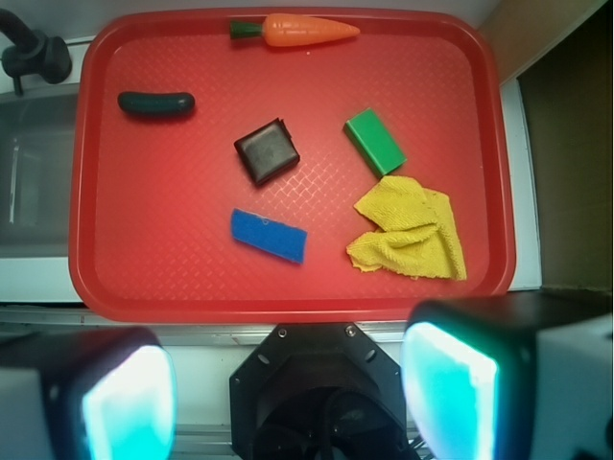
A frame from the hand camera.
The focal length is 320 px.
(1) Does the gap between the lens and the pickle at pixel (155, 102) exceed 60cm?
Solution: no
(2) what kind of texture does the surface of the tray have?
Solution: a fine raised crosshatch texture
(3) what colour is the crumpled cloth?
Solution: yellow
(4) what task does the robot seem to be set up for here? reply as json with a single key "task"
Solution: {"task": "picking up or sorting small objects on a tray"}
